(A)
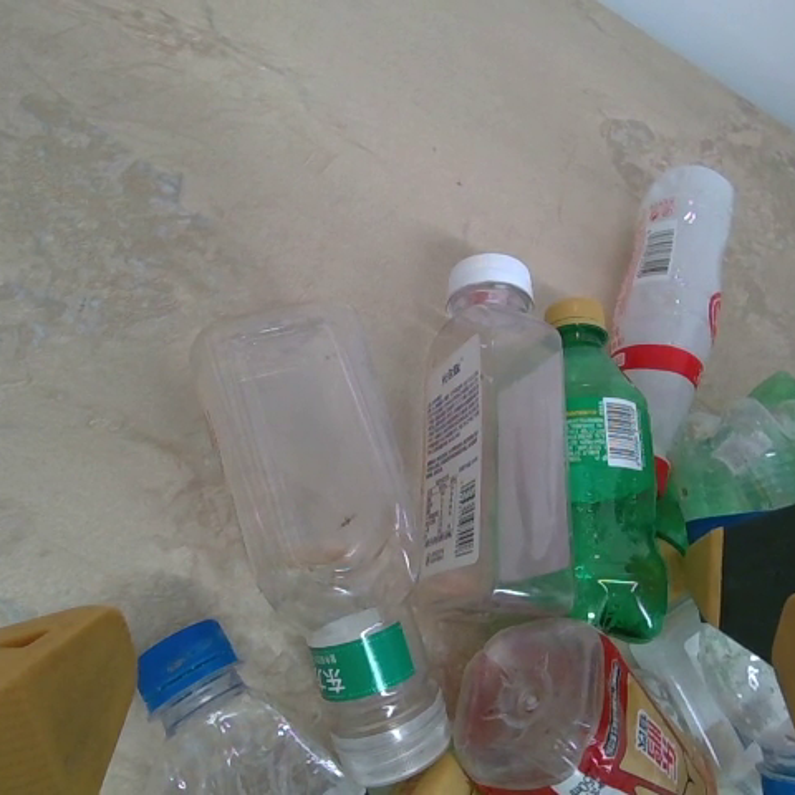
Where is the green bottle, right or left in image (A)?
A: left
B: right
B
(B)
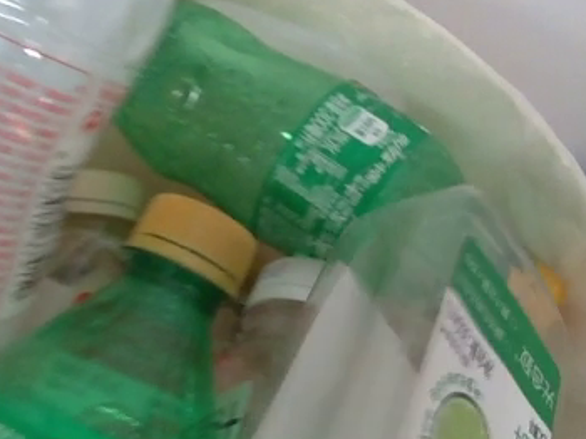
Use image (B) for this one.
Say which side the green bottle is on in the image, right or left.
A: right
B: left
B
